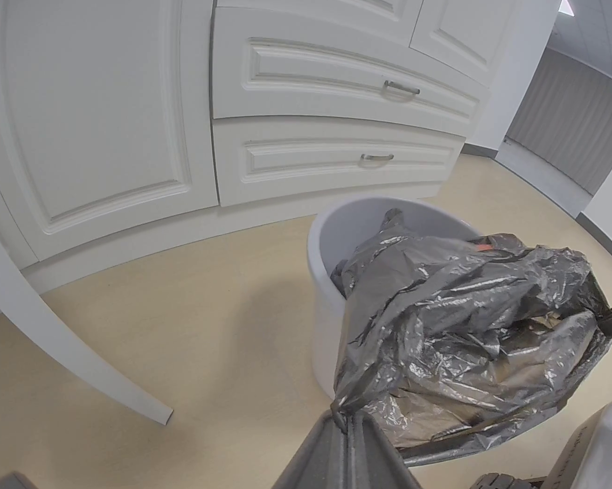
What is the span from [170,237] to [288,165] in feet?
0.98

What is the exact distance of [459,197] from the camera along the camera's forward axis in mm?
950

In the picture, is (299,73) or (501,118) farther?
(501,118)

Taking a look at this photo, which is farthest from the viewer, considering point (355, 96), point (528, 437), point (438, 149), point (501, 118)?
point (501, 118)

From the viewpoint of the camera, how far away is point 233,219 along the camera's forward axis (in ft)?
1.84

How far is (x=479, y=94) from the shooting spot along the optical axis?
1.934 feet

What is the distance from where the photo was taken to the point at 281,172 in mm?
537

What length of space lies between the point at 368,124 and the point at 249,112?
27.7cm

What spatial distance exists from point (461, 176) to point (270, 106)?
1211 mm

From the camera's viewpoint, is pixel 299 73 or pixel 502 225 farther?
pixel 502 225

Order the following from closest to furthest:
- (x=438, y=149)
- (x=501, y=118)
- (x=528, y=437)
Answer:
(x=528, y=437)
(x=438, y=149)
(x=501, y=118)

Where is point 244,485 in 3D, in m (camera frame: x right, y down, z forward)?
(-0.092, 0.294, 0.210)

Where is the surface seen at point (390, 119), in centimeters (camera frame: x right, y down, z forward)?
(19.3, -31.2, 54.6)

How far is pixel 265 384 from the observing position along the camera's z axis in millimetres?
321

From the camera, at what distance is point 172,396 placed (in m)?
0.29

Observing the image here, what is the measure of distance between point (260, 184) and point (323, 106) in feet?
0.68

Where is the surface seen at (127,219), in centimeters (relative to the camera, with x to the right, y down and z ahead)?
(-34.7, -6.0, 42.5)

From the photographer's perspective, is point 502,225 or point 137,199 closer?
point 137,199

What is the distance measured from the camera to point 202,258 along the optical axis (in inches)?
20.17

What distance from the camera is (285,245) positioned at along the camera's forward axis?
566 millimetres

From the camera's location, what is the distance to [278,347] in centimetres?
37.1

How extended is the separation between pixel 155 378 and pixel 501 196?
1.66m

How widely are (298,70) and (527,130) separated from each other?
6620mm
